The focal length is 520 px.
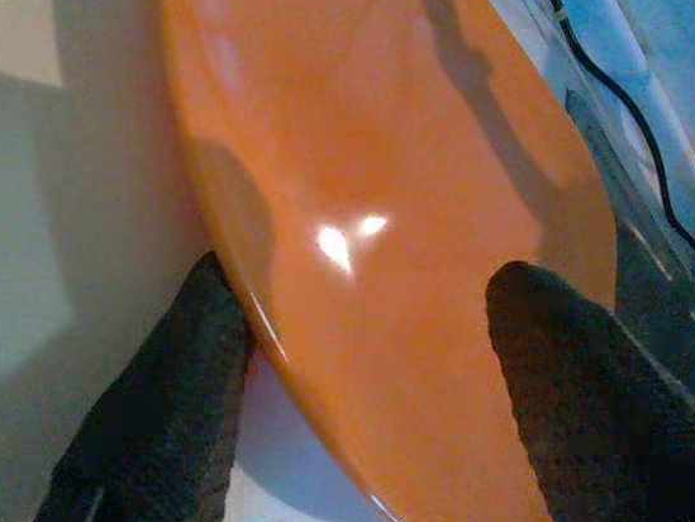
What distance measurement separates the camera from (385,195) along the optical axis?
0.160 metres

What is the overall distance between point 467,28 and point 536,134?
0.056 m

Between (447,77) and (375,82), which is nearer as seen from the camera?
(375,82)

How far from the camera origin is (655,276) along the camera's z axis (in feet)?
1.287

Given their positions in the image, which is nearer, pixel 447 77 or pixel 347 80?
pixel 347 80

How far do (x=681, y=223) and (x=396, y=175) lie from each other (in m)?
0.399

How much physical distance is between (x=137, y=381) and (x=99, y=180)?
1.91 inches

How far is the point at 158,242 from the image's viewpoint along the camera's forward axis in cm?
9.7

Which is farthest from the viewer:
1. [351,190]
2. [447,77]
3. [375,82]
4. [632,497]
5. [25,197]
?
[447,77]

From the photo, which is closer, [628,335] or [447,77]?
[628,335]

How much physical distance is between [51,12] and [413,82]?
124 millimetres

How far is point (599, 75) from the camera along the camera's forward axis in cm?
39.1

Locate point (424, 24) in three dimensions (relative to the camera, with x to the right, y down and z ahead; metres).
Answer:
(0.030, -0.091, 0.198)

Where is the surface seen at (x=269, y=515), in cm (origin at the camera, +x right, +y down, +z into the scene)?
(-1.5, 4.9, 9.9)

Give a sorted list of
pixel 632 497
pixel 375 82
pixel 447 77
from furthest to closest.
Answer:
pixel 447 77, pixel 375 82, pixel 632 497

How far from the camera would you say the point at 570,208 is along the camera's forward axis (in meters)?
0.230

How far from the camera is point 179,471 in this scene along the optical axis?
59mm

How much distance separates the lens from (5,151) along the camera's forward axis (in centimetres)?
8.6

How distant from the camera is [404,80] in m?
0.185

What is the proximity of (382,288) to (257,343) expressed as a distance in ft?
0.211

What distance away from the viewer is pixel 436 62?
20.0 centimetres

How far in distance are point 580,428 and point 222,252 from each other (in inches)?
2.34

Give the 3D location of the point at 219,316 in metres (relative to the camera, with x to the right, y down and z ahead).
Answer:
(-0.019, 0.008, 0.075)
